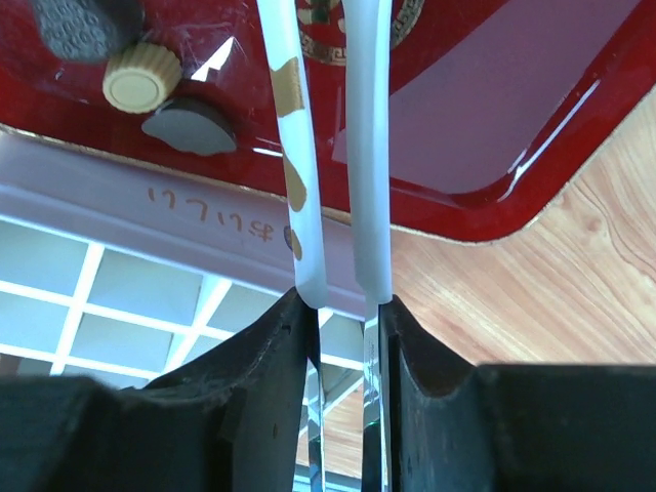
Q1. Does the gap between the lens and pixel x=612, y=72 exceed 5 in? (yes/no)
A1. Yes.

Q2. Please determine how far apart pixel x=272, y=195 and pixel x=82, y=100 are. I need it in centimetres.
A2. 7.7 cm.

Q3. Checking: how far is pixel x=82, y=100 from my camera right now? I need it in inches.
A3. 6.7 in.

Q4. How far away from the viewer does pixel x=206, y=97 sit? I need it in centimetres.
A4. 17.1 cm.

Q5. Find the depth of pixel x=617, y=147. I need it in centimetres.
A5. 19.9 cm.

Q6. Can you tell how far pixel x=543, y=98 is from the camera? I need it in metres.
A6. 0.181 m.

